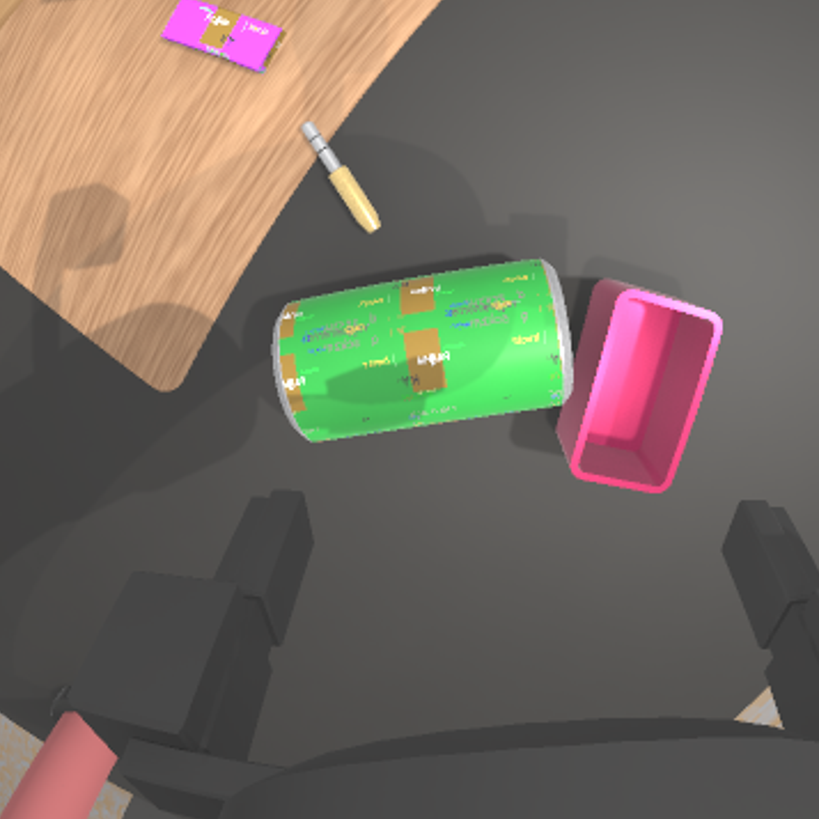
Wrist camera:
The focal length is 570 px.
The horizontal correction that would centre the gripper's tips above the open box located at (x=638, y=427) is 7.0 cm.
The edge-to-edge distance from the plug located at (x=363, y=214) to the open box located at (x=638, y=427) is 10.8 cm.
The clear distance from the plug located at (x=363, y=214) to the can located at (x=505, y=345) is 2.9 cm.
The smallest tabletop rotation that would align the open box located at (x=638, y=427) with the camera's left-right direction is 80°.
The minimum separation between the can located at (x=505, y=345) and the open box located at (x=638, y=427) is 0.7 cm.
